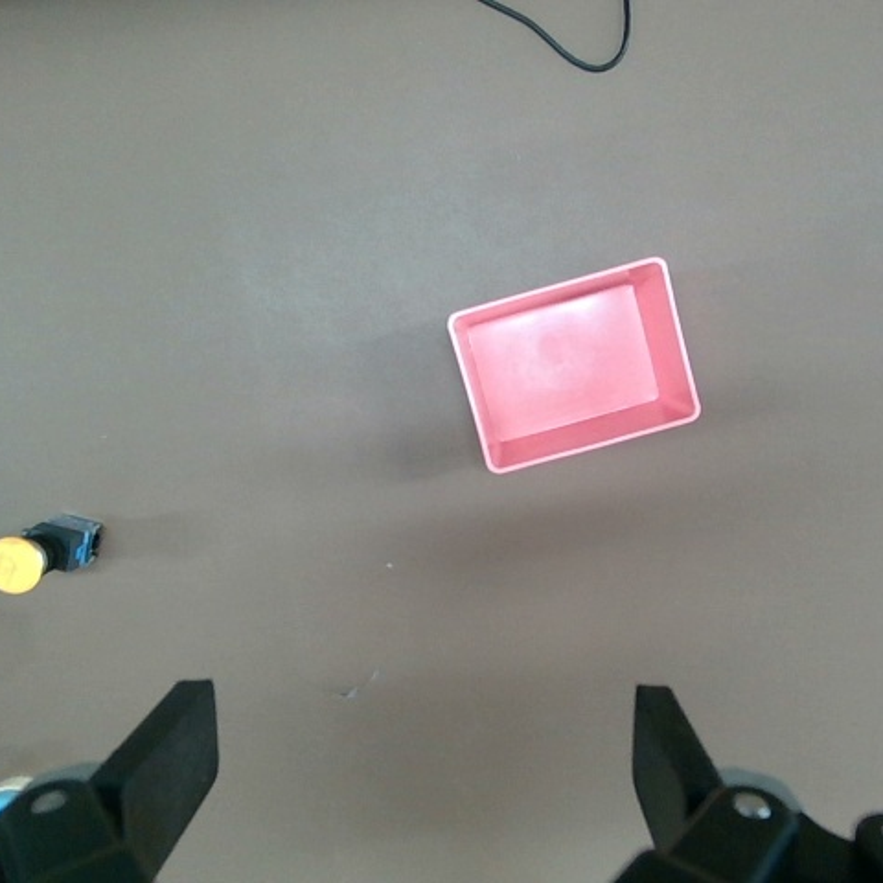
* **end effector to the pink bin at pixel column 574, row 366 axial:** 37 centimeters
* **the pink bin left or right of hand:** right
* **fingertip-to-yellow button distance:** 43 centimeters
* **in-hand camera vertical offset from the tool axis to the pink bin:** 7 centimeters up
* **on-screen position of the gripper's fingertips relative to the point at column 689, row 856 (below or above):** above
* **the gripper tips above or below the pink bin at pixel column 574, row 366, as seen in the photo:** below
